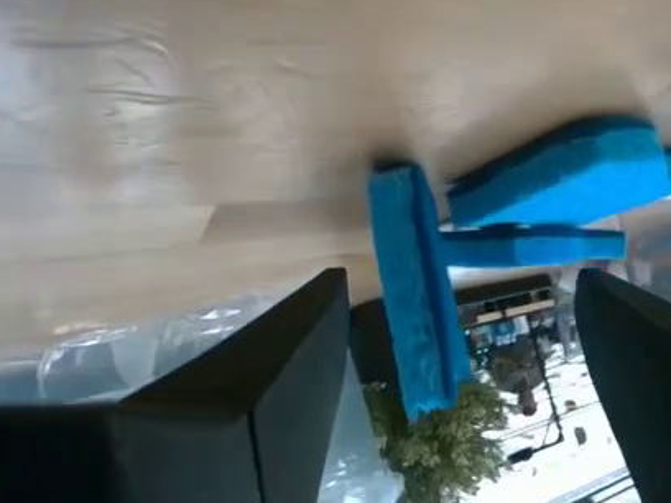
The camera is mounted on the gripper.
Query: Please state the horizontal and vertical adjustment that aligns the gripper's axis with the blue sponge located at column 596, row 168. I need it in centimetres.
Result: right 5.0, then up 0.7
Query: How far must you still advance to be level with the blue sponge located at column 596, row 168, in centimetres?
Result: 6.6
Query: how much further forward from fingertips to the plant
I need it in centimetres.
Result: 26.2
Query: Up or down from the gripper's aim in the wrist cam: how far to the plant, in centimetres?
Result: down 30.9
